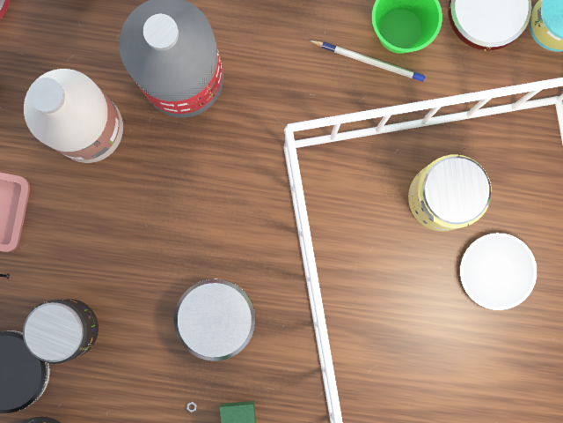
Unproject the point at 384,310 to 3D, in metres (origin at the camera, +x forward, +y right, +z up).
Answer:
(1.663, 0.110, -0.105)

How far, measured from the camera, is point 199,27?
1421 millimetres

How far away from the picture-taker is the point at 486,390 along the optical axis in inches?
65.34

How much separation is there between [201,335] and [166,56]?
0.355 meters

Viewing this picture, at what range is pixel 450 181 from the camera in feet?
4.999

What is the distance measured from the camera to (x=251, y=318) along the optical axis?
1.628 m

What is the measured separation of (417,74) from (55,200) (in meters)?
0.408

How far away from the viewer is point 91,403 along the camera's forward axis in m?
1.659

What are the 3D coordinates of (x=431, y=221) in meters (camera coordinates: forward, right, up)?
(1.563, 0.150, -0.010)

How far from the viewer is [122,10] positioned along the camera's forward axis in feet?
5.500

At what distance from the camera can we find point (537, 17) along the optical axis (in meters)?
1.623

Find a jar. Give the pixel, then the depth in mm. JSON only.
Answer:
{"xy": [60, 330], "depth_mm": 1535}

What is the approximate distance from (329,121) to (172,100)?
0.521ft

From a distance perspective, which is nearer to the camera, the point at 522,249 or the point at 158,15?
the point at 158,15

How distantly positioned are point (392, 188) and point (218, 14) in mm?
263

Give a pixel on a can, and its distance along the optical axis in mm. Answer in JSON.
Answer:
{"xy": [215, 319], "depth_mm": 1628}

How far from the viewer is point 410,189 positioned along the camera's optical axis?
164.5cm

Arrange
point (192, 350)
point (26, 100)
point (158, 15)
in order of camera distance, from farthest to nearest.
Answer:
point (192, 350) → point (26, 100) → point (158, 15)

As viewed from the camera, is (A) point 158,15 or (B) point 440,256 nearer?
(A) point 158,15
